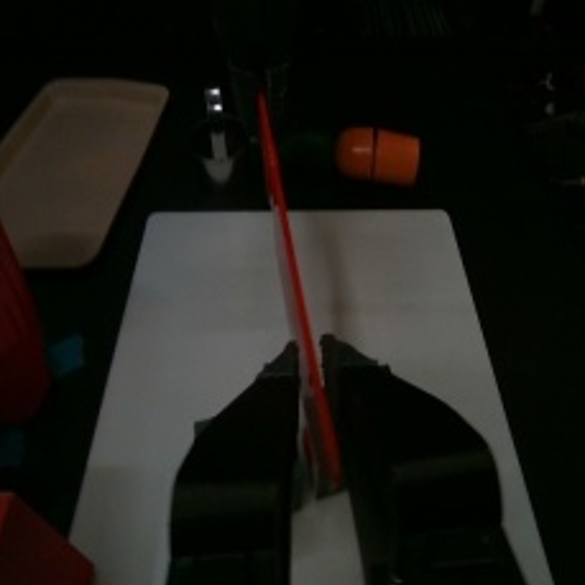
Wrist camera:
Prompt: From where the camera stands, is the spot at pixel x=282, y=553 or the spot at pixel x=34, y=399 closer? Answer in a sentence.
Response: In this photo, of the spot at pixel x=282, y=553 and the spot at pixel x=34, y=399, the one closer to the camera is the spot at pixel x=282, y=553.

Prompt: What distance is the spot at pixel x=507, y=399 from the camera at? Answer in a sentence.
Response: The scene depth at the spot at pixel x=507, y=399 is 239 millimetres.

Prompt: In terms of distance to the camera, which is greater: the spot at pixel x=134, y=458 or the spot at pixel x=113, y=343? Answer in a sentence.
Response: Depth comparison of the spot at pixel x=134, y=458 and the spot at pixel x=113, y=343: the farther is the spot at pixel x=113, y=343.

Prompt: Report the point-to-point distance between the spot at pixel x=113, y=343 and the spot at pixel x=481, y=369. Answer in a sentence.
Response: As the crow flies, the spot at pixel x=113, y=343 to the spot at pixel x=481, y=369 is 245 millimetres.

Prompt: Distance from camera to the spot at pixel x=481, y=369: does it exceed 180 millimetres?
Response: yes

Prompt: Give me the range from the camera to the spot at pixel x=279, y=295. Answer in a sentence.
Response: From the viewpoint of this photo, the spot at pixel x=279, y=295 is 283 millimetres away.

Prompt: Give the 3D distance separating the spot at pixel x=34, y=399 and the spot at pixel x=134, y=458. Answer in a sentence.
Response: The spot at pixel x=134, y=458 lies at a distance from the spot at pixel x=34, y=399 of about 72 millimetres.

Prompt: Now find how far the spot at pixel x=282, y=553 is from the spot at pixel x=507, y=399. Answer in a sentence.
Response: Measured point to point, the spot at pixel x=507, y=399 and the spot at pixel x=282, y=553 are 214 millimetres apart.

